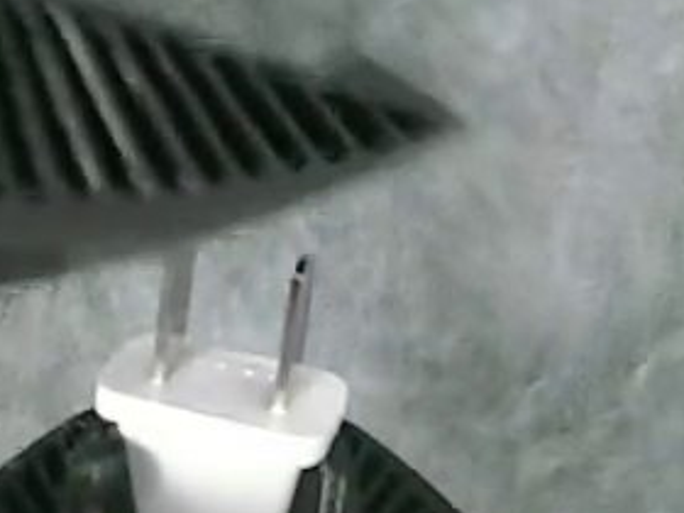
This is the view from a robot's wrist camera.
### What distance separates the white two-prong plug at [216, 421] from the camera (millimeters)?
Close to 122 millimeters.

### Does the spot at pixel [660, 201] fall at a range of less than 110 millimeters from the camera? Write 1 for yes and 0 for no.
0

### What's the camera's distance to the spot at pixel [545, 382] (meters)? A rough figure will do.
It's 0.26 meters away.

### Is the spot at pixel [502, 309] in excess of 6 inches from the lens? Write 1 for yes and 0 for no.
1

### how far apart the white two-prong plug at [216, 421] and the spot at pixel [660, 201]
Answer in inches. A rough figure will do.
Somewhere around 6 inches.

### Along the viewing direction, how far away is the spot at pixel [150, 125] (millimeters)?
It's 91 millimeters away.

